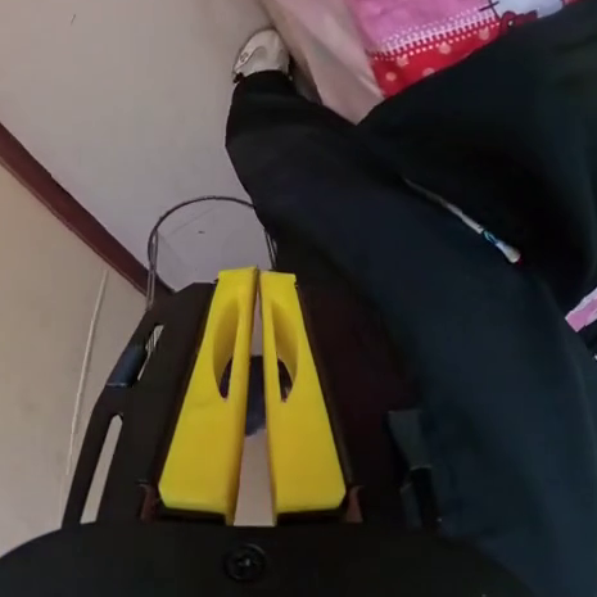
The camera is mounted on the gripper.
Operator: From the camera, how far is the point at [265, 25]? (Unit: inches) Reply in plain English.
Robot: 20.7 inches from the camera.
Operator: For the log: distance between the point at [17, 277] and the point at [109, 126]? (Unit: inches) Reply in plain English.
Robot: My estimate is 13.8 inches.
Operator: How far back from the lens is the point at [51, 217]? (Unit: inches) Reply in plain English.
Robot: 25.5 inches or so.
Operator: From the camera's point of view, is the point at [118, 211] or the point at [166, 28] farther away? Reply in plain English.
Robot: My answer is the point at [118, 211].
